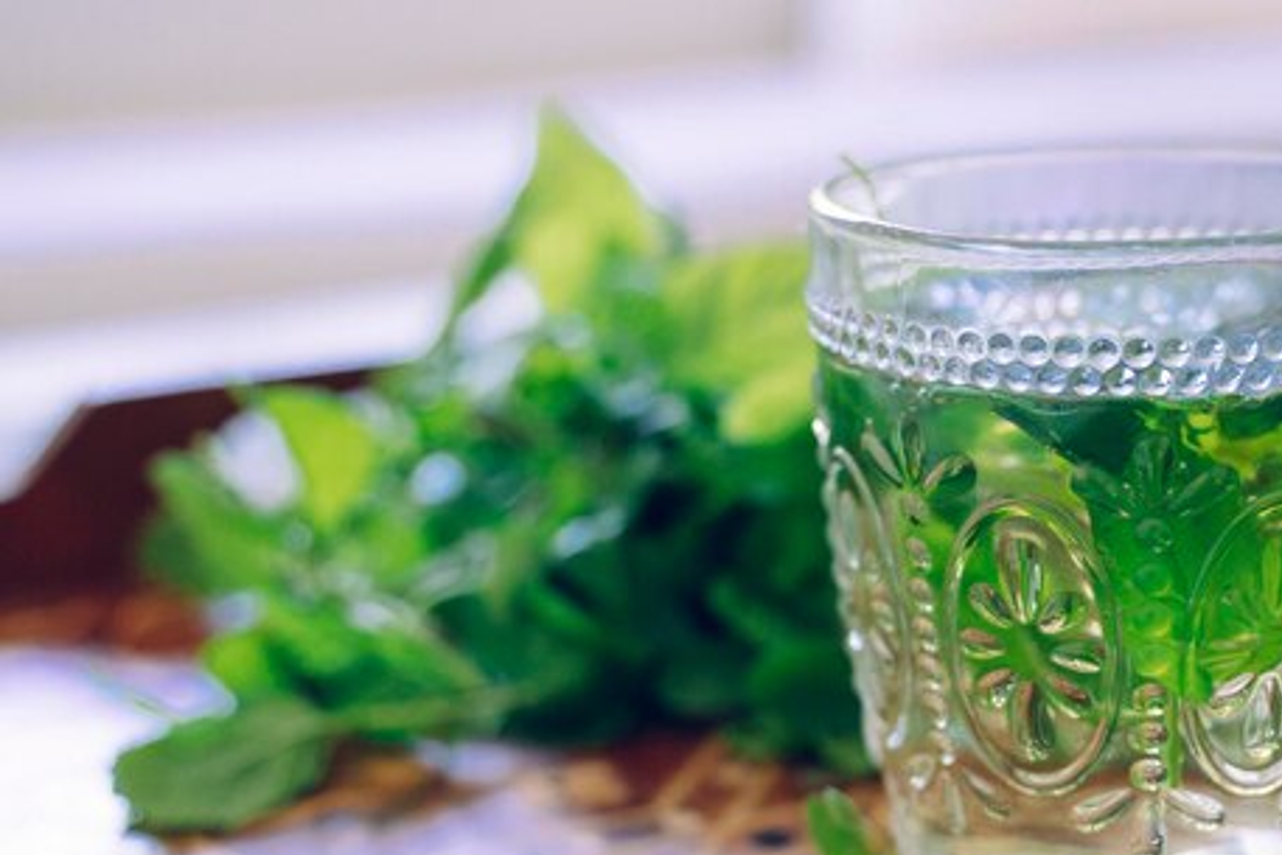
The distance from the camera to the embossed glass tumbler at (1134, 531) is 44 cm.
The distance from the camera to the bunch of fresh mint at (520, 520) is 54 cm.
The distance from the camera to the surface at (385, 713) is 54 cm.
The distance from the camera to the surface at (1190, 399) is 43 cm.
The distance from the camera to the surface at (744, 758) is 54 cm.
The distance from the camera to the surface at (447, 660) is 54 cm.
